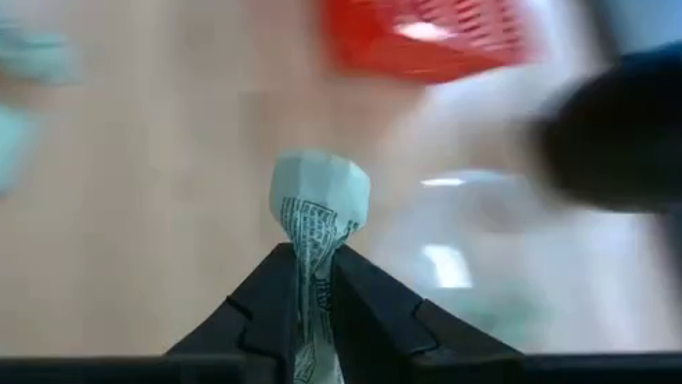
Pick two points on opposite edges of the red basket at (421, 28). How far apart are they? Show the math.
Real span ~ 11.3 cm
Edge pixels: (325, 13), (515, 13)
Span in pixels = 515 - 325 = 190 px
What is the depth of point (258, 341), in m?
0.06
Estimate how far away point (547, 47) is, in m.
0.38
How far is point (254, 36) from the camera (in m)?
0.23
